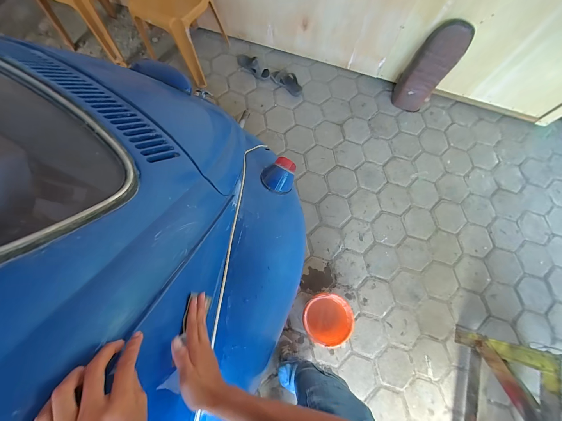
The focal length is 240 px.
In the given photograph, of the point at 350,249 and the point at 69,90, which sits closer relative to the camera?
the point at 69,90

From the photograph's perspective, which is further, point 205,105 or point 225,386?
point 205,105

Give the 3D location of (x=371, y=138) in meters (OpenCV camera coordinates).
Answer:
(0.611, -0.490, 1.613)

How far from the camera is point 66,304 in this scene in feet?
0.91

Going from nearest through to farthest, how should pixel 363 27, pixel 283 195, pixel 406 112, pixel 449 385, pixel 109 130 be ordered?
1. pixel 109 130
2. pixel 283 195
3. pixel 449 385
4. pixel 363 27
5. pixel 406 112

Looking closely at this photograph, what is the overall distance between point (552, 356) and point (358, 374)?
29.41 inches

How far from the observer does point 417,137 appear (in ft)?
5.29

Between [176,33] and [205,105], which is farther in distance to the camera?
[176,33]

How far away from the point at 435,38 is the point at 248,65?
3.639ft

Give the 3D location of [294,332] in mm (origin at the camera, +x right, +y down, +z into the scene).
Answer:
(69, 650, 1267)

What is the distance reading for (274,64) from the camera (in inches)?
67.39

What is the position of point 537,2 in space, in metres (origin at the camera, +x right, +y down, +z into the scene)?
(1.134, -0.921, 1.055)

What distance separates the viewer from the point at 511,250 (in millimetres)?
1388

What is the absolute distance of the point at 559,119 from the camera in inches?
60.17

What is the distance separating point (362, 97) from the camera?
1.60 metres

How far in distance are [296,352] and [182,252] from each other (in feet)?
3.42

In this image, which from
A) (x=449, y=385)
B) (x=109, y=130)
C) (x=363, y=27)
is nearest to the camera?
(x=109, y=130)

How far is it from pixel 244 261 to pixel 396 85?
63.32 inches

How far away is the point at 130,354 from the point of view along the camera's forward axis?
0.903 feet

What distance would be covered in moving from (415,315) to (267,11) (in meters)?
2.04

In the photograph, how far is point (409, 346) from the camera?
4.178 feet

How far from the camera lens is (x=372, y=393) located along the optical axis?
1195 millimetres

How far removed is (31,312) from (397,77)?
193.7 centimetres
